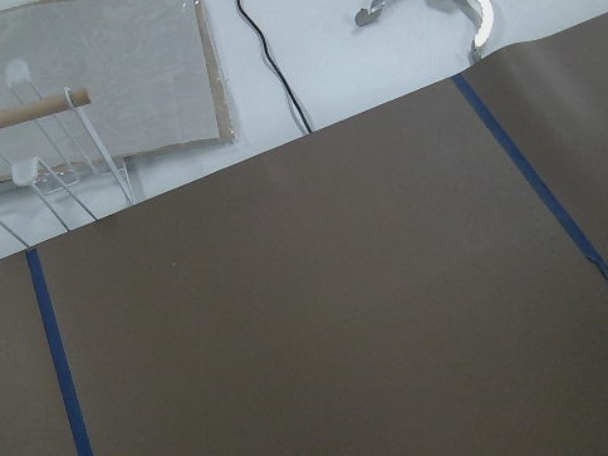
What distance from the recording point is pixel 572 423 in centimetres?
40.5

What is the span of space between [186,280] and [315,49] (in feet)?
1.193

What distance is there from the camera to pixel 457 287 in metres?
0.453

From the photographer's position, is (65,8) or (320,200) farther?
(65,8)

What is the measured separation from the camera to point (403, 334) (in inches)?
17.20

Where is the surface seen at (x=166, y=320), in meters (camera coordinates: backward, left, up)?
(-0.447, 0.107, -0.072)

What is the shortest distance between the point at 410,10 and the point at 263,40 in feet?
0.593

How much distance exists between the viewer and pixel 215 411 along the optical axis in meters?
0.415

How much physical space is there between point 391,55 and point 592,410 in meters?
0.442

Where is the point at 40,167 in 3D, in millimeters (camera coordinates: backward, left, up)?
(-619, 284, 65)

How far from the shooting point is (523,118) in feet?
1.707

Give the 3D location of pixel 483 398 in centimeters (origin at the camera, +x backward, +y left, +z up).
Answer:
(-41.5, -12.6, -12.0)

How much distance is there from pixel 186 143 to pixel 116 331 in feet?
0.847

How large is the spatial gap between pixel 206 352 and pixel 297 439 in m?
0.092

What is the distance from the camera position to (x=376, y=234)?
0.475 metres

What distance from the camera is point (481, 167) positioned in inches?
19.66

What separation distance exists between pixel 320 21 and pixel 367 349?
0.446 meters

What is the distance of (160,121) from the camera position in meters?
0.651

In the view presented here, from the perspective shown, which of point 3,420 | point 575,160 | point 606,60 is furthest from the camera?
point 606,60

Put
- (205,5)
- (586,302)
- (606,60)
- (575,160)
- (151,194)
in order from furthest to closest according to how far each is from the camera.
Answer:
(205,5) > (151,194) > (606,60) > (575,160) > (586,302)

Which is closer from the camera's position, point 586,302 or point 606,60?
point 586,302

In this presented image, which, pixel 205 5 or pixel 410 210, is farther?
pixel 205 5

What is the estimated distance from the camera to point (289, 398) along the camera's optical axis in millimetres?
418
